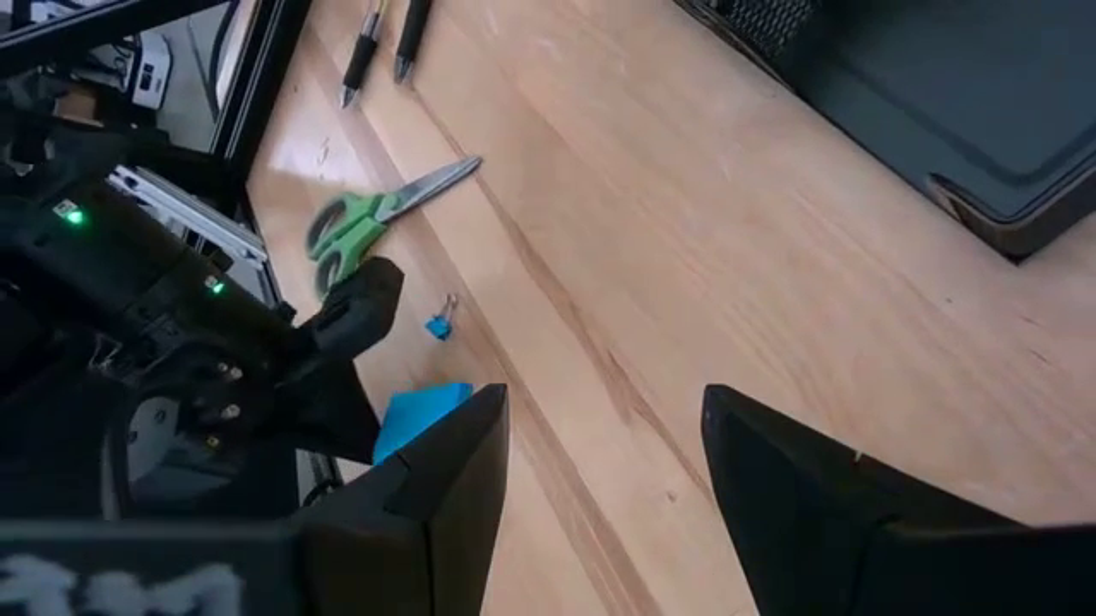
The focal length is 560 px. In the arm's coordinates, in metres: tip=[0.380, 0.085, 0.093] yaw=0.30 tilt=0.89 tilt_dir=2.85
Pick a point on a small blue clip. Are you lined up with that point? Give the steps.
Small blue clip: at (440, 320)
Where the gripper would land if lowered straight down: (804, 389)
Error right in the image: about -0.191 m
Error up in the image: about 0.031 m
Image right, in the arm's axes = (cos(yaw), sin(yaw)) = (cos(0.30), sin(0.30)) = (0.955, 0.296)
Image up, in the arm's axes = (-sin(yaw), cos(yaw)) = (-0.296, 0.955)
Move = error right * image right + error up * image up = -0.191 * (0.955, 0.296) + 0.031 * (-0.296, 0.955) = (-0.192, -0.027) m
Target = tip + move = (0.380, 0.085) + (-0.192, -0.027) = (0.188, 0.058) m
Length of the move = sqrt((-0.192)^2 + (-0.027)^2) = 0.194 m
Lined up (within 0.02 m)? 0.194 >= 0.02, so no
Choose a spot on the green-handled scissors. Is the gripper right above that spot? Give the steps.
Green-handled scissors: at (369, 219)
Where the gripper would land if lowered straight down: (804, 389)
Error right in the image: about -0.267 m
Error up in the image: about 0.101 m
Image right, in the arm's axes = (cos(yaw), sin(yaw)) = (cos(0.30), sin(0.30)) = (0.955, 0.296)
Image up, in the arm's axes = (-sin(yaw), cos(yaw)) = (-0.296, 0.955)
Move = error right * image right + error up * image up = -0.267 * (0.955, 0.296) + 0.101 * (-0.296, 0.955) = (-0.285, 0.017) m
Target = tip + move = (0.380, 0.085) + (-0.285, 0.017) = (0.095, 0.102) m
Length of the move = sqrt((-0.285)^2 + 0.017^2) = 0.286 m
Lined up (within 0.02 m)? 0.286 >= 0.02, so no
